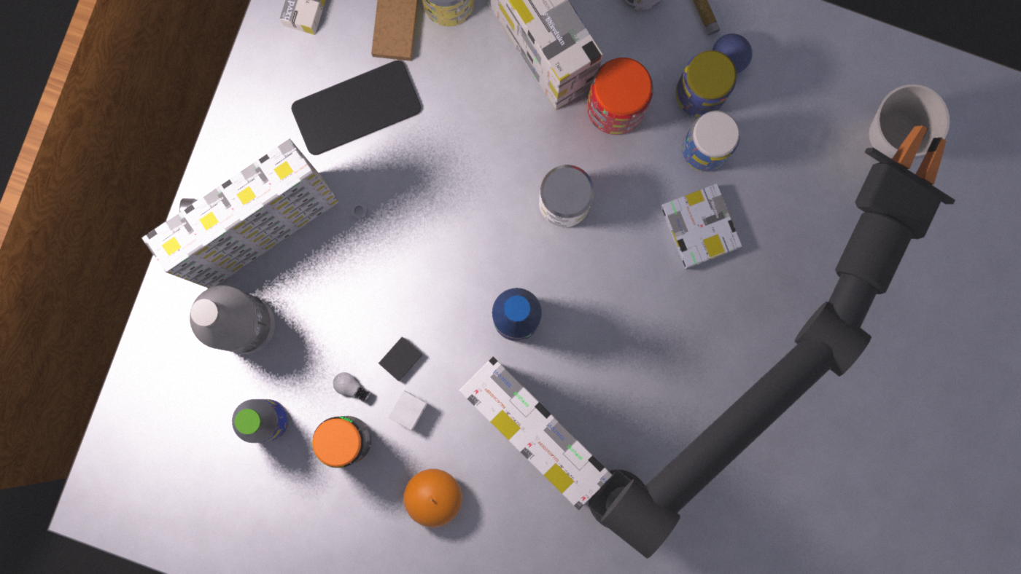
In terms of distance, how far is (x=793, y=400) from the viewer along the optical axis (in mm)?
1875

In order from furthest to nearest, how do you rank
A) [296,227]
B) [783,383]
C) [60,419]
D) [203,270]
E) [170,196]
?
[170,196]
[60,419]
[296,227]
[203,270]
[783,383]

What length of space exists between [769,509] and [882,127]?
0.51 metres

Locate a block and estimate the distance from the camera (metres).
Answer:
[408,410], 2.177 metres

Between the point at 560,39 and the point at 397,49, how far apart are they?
0.906 ft

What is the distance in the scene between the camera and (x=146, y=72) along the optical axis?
2.43m

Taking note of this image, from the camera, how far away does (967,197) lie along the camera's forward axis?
223.5 centimetres

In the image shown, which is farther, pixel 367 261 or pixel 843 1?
pixel 843 1

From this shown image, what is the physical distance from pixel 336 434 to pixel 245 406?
0.377 ft

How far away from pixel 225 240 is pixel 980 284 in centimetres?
96.5

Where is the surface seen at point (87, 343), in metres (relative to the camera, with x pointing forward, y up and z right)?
(2.651, -0.087, -0.648)

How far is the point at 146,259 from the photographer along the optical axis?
9.276 ft

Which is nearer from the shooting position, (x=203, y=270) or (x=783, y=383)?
(x=783, y=383)

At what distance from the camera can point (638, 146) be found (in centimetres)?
223.9

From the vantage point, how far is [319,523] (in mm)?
2207

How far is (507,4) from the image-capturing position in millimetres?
2080

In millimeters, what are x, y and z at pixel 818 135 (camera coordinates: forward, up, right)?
(2240, 196, 399)

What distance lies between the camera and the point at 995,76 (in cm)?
224.5

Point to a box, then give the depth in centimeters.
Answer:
(535,433), 193.3 centimeters
